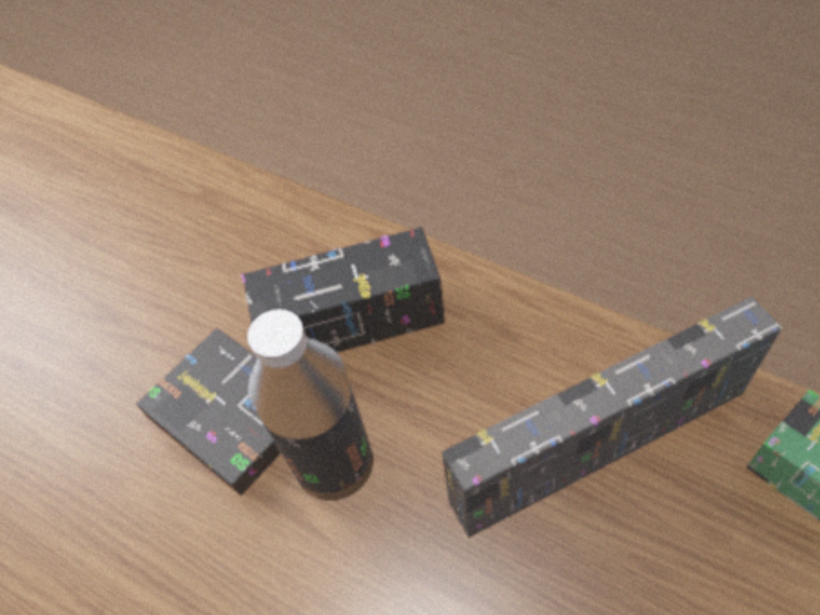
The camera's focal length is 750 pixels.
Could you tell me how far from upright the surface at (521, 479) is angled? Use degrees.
0
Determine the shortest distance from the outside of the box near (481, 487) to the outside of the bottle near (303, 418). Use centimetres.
6.3
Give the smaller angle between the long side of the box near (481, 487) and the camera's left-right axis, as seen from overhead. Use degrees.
26
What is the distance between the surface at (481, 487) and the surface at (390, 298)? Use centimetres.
18.2
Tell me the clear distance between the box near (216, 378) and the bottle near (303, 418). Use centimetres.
0.7
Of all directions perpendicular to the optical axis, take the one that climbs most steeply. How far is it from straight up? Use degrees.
55
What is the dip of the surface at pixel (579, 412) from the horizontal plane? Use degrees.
0
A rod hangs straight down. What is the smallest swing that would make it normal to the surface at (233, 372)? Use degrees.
0
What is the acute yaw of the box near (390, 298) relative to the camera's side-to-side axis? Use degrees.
15
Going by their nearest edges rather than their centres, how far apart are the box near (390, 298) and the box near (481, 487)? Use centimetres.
14.0
